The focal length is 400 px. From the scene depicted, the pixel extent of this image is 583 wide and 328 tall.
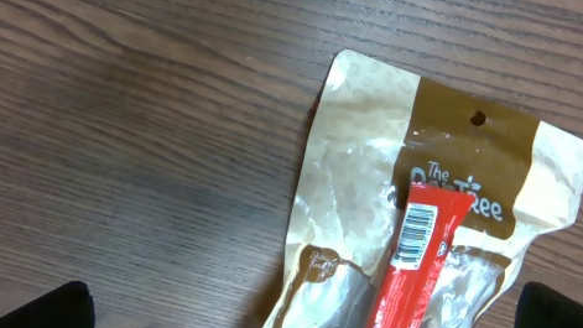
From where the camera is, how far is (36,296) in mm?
229

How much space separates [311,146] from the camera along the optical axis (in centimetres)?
20.5

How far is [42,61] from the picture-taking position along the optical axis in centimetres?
18.8

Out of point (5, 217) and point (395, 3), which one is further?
point (5, 217)

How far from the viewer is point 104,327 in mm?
238

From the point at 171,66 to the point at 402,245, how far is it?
0.138 metres

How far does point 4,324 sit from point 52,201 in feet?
0.516

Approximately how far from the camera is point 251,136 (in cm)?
20.5

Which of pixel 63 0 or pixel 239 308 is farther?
pixel 239 308

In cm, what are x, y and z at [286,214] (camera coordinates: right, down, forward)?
(-0.3, 2.8, 22.0)

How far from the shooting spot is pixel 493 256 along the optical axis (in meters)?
0.210

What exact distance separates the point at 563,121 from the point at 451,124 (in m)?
0.066

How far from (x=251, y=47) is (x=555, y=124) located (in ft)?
0.542

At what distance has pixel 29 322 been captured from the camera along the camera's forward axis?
0.247ft

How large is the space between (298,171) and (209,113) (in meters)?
0.055

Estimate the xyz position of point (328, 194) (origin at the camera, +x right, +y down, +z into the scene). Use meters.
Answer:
(0.019, 0.016, 0.205)

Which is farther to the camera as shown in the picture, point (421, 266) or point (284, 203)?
point (284, 203)

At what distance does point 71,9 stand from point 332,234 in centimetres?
16.3

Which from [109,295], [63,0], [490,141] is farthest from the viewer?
[109,295]

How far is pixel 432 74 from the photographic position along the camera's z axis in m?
0.200

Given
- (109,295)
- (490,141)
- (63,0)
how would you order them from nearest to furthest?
1. (63,0)
2. (490,141)
3. (109,295)

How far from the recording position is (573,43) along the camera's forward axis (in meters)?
0.198

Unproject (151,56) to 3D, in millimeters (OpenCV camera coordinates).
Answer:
(-66, -51, 190)
